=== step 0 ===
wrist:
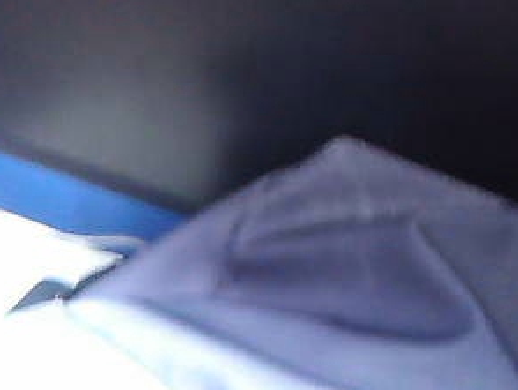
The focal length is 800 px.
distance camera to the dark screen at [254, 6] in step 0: 0.343 metres
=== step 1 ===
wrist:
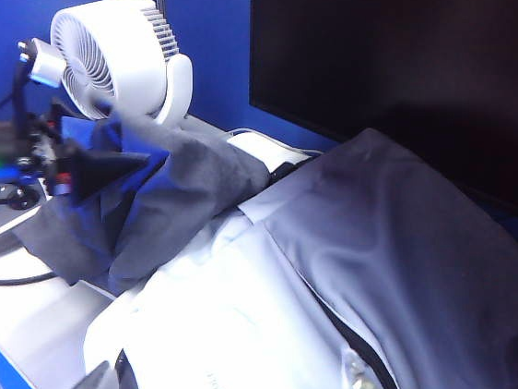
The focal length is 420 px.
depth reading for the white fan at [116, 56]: 0.665 metres
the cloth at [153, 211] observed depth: 0.505 metres
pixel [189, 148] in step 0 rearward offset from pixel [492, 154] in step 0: 0.056 metres
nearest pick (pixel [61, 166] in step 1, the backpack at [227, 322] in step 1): pixel [61, 166] in step 1
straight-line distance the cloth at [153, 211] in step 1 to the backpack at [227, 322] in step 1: 0.161 metres
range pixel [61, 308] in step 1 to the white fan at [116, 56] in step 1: 0.384 metres
